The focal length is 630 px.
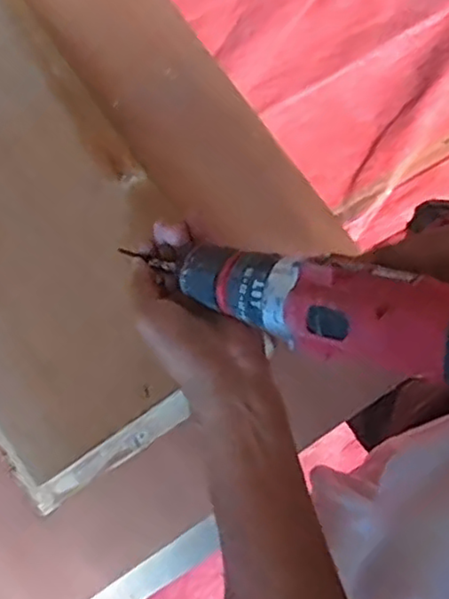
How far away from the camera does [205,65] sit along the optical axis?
0.591 meters

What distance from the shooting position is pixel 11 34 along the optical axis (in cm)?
58.6

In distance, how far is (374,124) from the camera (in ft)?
4.684

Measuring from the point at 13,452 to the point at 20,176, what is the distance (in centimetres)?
24.3

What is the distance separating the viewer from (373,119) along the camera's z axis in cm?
142.9

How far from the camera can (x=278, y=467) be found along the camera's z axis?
1.263 ft

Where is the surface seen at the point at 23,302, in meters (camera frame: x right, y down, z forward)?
(-0.177, 0.002, 0.535)

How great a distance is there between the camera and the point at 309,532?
1.225 feet

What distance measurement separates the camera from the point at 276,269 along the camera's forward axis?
0.372 m

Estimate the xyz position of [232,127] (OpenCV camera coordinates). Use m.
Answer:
(0.005, -0.159, 0.585)

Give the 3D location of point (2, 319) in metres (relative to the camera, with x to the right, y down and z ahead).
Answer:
(-0.195, 0.018, 0.531)

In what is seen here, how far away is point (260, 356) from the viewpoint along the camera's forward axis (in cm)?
40.7

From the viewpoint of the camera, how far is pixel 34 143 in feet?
1.826
